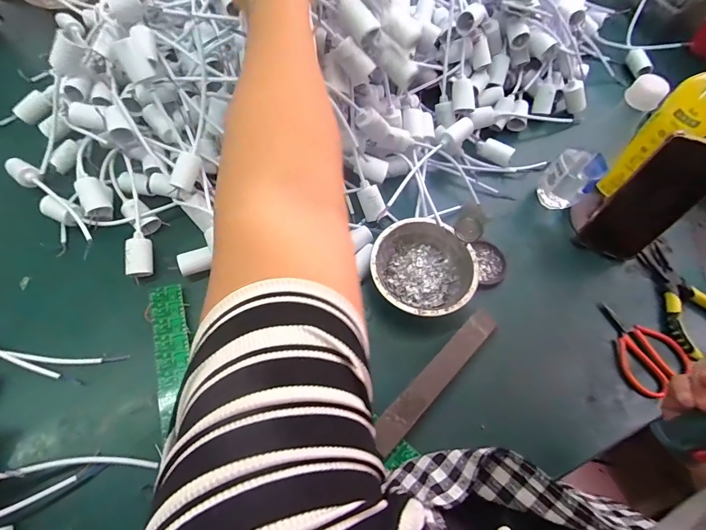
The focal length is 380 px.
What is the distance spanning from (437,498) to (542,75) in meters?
0.60

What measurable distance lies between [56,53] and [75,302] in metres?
0.30

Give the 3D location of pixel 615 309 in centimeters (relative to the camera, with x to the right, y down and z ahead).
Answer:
(31.7, 5.4, 45.7)

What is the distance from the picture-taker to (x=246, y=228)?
216 mm

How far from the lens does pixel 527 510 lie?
0.825ft

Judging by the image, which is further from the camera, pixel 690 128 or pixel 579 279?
pixel 579 279

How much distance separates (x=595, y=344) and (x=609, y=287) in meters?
0.07

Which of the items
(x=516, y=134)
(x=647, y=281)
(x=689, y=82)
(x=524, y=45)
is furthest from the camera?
(x=516, y=134)

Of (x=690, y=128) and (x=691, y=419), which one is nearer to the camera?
(x=691, y=419)

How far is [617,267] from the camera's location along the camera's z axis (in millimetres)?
479

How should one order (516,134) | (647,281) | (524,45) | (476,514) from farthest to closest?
(516,134), (524,45), (647,281), (476,514)

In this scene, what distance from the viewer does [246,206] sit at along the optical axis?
218mm

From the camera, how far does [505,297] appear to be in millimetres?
483

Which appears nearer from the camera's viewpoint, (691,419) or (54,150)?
(691,419)

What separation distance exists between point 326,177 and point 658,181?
18.92 inches

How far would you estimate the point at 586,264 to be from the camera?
48.3 centimetres

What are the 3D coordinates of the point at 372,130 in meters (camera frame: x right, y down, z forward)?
(0.025, -0.174, 0.489)

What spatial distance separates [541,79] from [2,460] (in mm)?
829

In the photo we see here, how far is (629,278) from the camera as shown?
0.47m

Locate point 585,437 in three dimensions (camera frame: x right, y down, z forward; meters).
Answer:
(0.259, 0.192, 0.419)

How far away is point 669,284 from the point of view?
460 mm

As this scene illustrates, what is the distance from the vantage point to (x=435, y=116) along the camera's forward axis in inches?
22.27

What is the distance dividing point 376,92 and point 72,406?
514 millimetres
